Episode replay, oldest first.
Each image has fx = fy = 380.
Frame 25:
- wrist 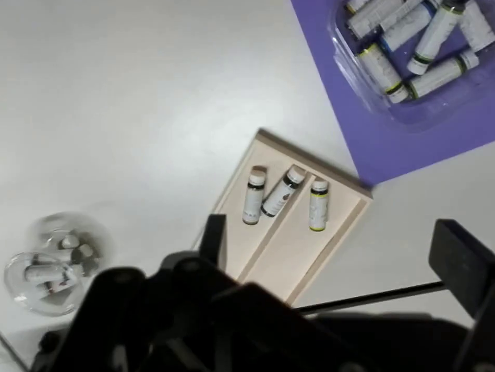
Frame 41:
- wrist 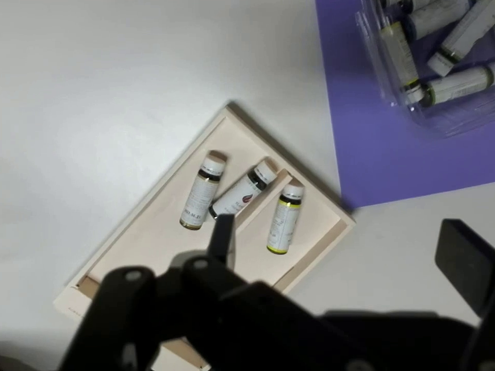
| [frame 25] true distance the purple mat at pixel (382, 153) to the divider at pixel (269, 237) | 8 inches |
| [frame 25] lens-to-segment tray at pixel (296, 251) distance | 23 inches |
